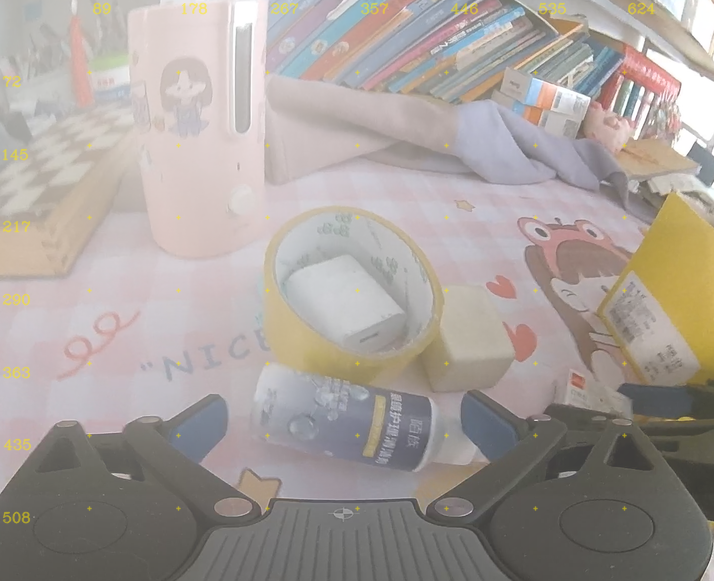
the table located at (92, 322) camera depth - 185 mm.
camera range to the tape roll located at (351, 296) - 193 mm.
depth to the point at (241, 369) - 182 mm.
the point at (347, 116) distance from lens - 332 mm.
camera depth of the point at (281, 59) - 400 mm.
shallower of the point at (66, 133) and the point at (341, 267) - The point at (341, 267).
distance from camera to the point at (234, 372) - 180 mm.
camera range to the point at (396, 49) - 416 mm.
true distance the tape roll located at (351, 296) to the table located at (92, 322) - 156 mm.
